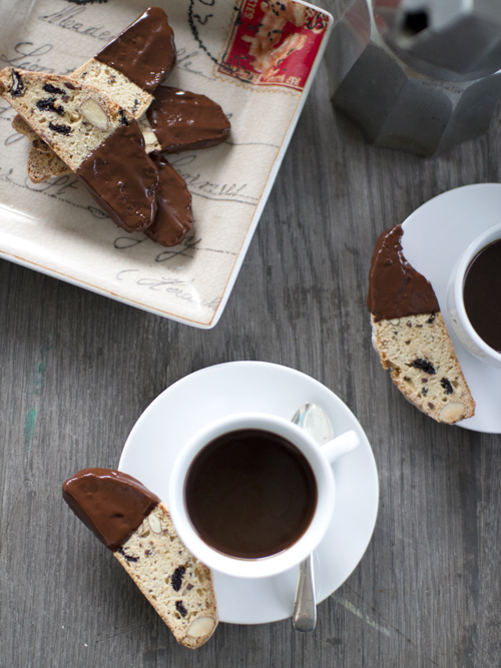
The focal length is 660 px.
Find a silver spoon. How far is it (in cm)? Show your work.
Location: (307, 573)
Edges: (303, 631), (315, 405)
Apparent size = √((315 − 303)² + (631 − 405)²) = 226 px
Physical size ≈ 10.4 cm
Depth = focal length × physical size ÷ apparent size = 660 × 10.4 ÷ 226 = 30.4 cm
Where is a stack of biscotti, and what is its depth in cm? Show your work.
Location: (156, 127)
Edges: (108, 43), (160, 243)
Apparent size = √((160 − 108)² + (243 − 43)²) = 207 px
Physical size ≈ 9.9 cm
Depth = focal length × physical size ÷ apparent size = 660 × 9.9 ÷ 207 = 31.6 cm
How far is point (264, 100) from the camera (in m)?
0.326
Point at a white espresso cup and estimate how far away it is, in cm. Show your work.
Location: (321, 479)
Edges: (182, 539), (355, 435)
Apparent size = √((355 − 182)² + (539 − 435)²) = 202 px
Physical size ≈ 8.3 cm
Depth = focal length × physical size ÷ apparent size = 660 × 8.3 ÷ 202 = 27.1 cm
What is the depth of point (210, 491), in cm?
29.8
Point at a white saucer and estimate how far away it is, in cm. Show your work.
Location: (279, 402)
Edges: (186, 376), (345, 578)
Apparent size = √((345 − 186)² + (578 − 376)²) = 257 px
Physical size ≈ 12.1 cm
Depth = focal length × physical size ÷ apparent size = 660 × 12.1 ÷ 257 = 31.1 cm
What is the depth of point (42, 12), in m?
0.331
